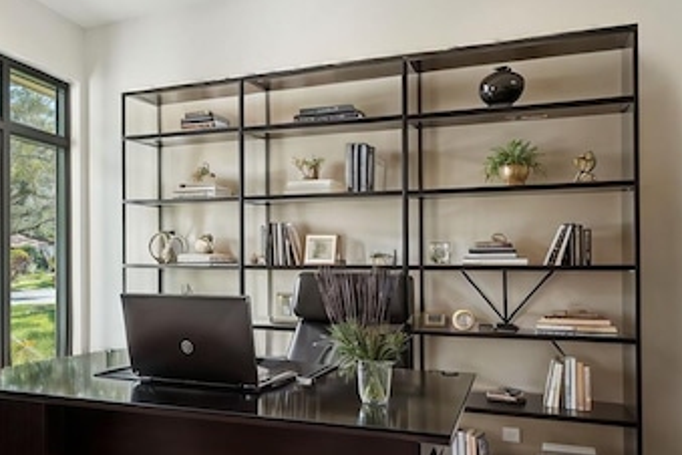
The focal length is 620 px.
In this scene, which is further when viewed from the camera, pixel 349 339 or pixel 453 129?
pixel 453 129

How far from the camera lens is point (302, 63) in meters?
3.79

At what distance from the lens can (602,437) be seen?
3284 mm

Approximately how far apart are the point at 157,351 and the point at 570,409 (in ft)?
6.81

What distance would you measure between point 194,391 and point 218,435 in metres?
0.15

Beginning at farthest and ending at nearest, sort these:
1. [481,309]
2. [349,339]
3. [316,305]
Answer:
[481,309] > [316,305] > [349,339]

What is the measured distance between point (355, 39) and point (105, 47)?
177 centimetres

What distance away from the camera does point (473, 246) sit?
3331mm

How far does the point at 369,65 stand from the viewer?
11.0ft

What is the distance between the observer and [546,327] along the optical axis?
10.2ft

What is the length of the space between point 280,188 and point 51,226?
63.2 inches

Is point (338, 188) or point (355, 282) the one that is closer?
point (355, 282)

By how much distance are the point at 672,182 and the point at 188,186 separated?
8.31 ft

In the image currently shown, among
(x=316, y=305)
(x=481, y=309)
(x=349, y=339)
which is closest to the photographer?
(x=349, y=339)

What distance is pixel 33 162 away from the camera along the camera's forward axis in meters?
3.83

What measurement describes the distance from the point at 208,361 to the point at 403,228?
1.72 meters

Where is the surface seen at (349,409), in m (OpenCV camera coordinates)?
(0.02, 0.49, 1.69)

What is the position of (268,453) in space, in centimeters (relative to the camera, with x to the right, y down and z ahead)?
(-21, 65, 175)

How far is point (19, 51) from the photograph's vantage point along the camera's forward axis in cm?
360

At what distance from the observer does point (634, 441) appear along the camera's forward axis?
3.12 metres

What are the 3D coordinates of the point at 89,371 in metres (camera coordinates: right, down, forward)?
(-0.88, 0.51, 2.06)

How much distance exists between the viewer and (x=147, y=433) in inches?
70.9
